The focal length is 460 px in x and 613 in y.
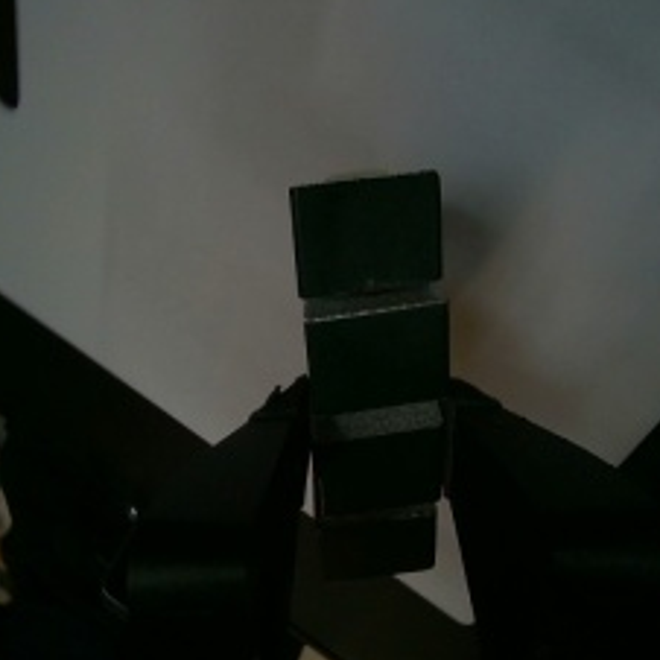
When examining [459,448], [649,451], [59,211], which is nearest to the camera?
[459,448]

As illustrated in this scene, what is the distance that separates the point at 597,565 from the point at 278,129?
0.176 meters

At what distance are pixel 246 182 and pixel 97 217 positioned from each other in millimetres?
97

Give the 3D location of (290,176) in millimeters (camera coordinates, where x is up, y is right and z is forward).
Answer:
(52, -18, 210)

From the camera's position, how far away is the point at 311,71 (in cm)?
19.0

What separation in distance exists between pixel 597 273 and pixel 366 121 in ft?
0.345

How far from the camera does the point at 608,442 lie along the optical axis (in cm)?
20.9

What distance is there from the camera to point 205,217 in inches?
9.13

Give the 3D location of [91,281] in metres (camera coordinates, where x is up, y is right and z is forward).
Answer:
(0.022, -0.143, 0.274)

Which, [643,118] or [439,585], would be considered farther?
[439,585]

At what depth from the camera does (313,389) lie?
0.117 meters

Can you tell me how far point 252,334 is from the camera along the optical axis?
24.9cm

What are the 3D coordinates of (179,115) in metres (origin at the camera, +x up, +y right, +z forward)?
(0.076, -0.071, 0.216)

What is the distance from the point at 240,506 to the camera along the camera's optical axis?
7.9cm

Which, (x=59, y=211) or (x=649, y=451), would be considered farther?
(x=59, y=211)

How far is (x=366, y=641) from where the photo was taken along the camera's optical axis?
0.317 metres

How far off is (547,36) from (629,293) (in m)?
0.083

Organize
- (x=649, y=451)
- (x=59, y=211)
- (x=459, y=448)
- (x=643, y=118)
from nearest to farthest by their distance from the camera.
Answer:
(x=459, y=448), (x=643, y=118), (x=649, y=451), (x=59, y=211)

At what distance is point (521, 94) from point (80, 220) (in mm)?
231

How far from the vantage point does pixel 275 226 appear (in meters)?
0.222

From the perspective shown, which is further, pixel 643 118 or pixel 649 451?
pixel 649 451

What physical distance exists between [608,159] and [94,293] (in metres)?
0.270

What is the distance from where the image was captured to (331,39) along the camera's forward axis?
18.3 centimetres
